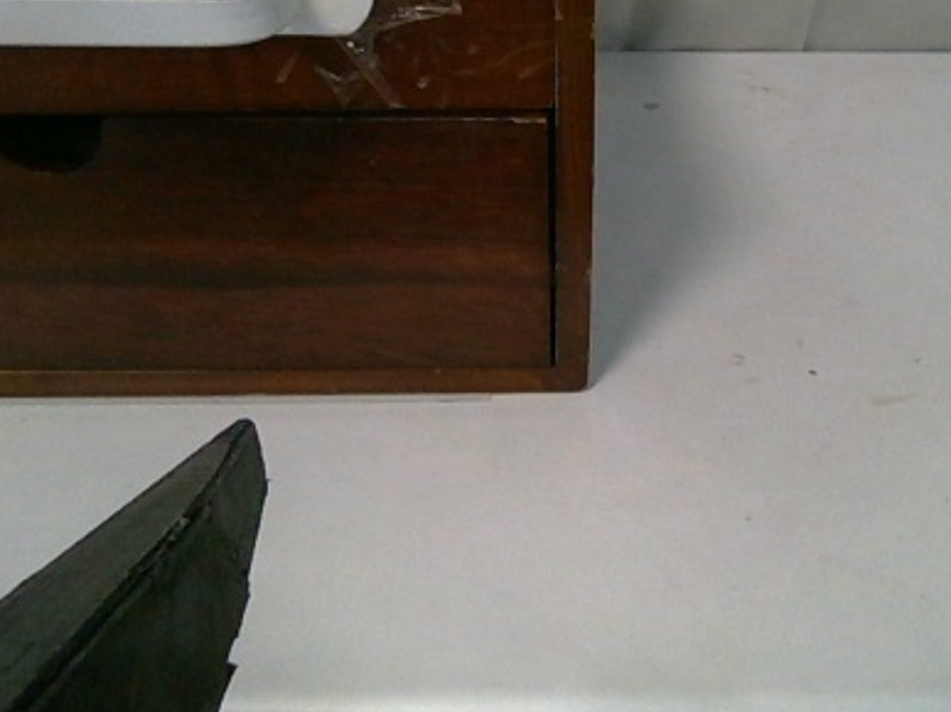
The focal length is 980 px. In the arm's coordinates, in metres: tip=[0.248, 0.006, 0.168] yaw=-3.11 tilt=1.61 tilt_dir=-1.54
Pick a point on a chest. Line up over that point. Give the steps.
Chest: at (571, 69)
Spot straight below the gripper: below the image
Error right in the image ~ -0.008 m
Error up in the image ~ 0.211 m
Image right, in the arm's axes = (cos(yaw), sin(yaw)) = (cos(-3.11), sin(-3.11)) = (-1.000, -0.032)
Image up, in the arm's axes = (-sin(yaw), cos(yaw)) = (0.032, -1.000)
Move = error right * image right + error up * image up = -0.008 * (-1.000, -0.032) + 0.211 * (0.032, -1.000) = (0.015, -0.211) m
Goal = tip + move = (0.248, 0.006) + (0.015, -0.211) = (0.263, -0.205) m
Distance to move = sqrt(0.015**2 + (-0.211)**2) = 0.212 m
Lined up before the move (within 0.02 m)? 0.212 >= 0.02, so no
